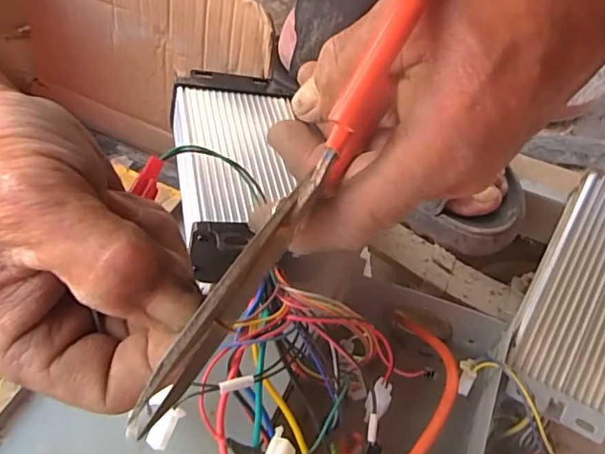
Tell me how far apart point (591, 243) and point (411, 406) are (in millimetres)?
184

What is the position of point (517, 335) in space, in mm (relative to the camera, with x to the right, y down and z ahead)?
(150, 76, 364)

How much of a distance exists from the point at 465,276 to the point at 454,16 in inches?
18.31

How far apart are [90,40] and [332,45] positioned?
359 millimetres

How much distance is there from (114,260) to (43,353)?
47 mm

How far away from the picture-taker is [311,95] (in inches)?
8.46

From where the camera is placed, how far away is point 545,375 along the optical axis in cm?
35.2

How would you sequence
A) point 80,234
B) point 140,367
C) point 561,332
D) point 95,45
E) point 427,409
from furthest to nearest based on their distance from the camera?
point 95,45
point 427,409
point 561,332
point 140,367
point 80,234

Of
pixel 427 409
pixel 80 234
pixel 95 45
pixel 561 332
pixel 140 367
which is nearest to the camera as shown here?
pixel 80 234

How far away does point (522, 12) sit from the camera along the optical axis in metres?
0.172

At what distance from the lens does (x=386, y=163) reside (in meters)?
0.187

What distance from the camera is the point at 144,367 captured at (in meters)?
0.168

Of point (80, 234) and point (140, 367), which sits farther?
point (140, 367)

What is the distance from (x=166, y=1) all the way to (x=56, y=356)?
33.8cm

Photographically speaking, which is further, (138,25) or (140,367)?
(138,25)

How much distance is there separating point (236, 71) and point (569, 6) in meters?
0.301

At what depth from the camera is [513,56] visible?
174mm

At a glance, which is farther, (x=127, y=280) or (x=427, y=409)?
(x=427, y=409)

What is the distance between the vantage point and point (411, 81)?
0.191 m

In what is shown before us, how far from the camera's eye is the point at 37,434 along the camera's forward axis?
10.82 inches

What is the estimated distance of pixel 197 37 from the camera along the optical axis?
433mm

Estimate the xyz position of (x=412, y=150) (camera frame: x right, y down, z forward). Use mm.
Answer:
(38, -26, 183)

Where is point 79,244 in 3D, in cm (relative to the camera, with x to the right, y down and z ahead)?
(-6.0, 0.5, 14.4)
